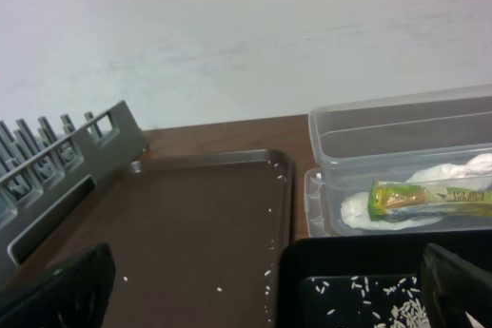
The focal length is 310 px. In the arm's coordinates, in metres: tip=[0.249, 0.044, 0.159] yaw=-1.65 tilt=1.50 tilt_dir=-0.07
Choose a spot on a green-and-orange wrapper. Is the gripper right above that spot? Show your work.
Green-and-orange wrapper: at (436, 199)
Where the gripper would land: below the picture
Offset right in the picture ≈ 0.147 m
Offset up in the picture ≈ 0.182 m
Picture right, in the arm's axes = (cos(yaw), sin(yaw)) = (cos(-1.65), sin(-1.65)) = (-0.079, -0.997)
Picture up, in the arm's axes = (-sin(yaw), cos(yaw)) = (0.997, -0.079)
Move = offset right * picture right + offset up * picture up = 0.147 * (-0.079, -0.997) + 0.182 * (0.997, -0.079) = (0.170, -0.161) m
Target = tip + move = (0.249, 0.044) + (0.170, -0.161) = (0.419, -0.117) m
Distance to move = sqrt(0.170^2 + (-0.161)^2) = 0.234 m
Lined up (within 0.02 m)? 0.234 >= 0.02, so no
